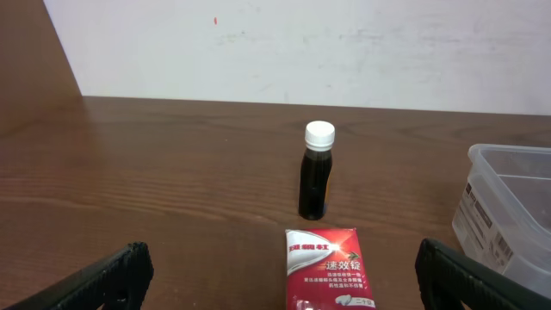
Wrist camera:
1. With y measured upward from the image's bottom edge, which of the white cap at 320,129 or the red packet at 328,283 comes first when sorting by y descending?
a: the white cap
b: the red packet
a
2. Cropping slivers off the image's upper edge, which object is lost sooner, the red packet at 328,283 or the white cap at 320,129?
a: the white cap
b: the red packet
a
